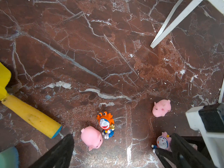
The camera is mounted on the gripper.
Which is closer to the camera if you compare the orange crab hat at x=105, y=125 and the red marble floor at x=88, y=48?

orange crab hat

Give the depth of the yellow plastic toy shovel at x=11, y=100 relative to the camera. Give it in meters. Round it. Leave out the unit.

0.19

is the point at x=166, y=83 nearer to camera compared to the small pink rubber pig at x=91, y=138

no

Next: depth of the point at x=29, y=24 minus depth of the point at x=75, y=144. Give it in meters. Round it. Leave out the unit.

0.03

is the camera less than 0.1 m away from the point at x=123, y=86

no

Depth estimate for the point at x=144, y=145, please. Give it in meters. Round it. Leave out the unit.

0.23

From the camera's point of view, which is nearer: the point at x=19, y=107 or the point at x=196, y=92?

point at x=19, y=107

